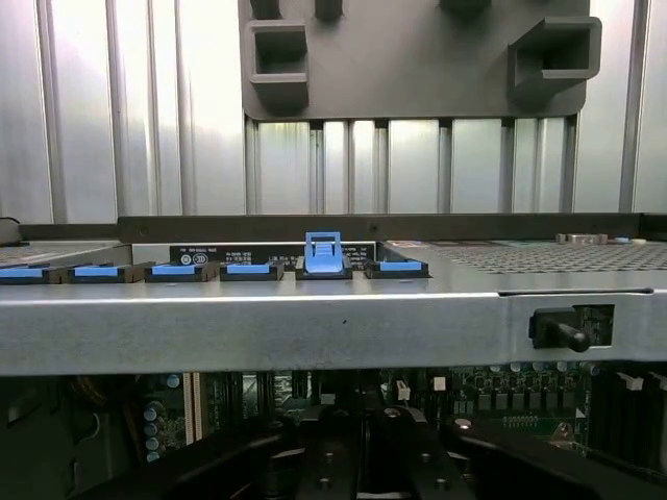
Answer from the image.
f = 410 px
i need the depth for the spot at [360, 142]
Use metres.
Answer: That's 0.253 metres.
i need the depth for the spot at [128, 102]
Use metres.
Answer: That's 0.247 metres.
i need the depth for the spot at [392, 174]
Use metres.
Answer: That's 0.255 metres.
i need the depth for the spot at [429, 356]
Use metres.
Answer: That's 0.091 metres.
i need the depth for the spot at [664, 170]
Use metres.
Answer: That's 0.260 metres.
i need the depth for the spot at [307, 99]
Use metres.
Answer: That's 0.235 metres.
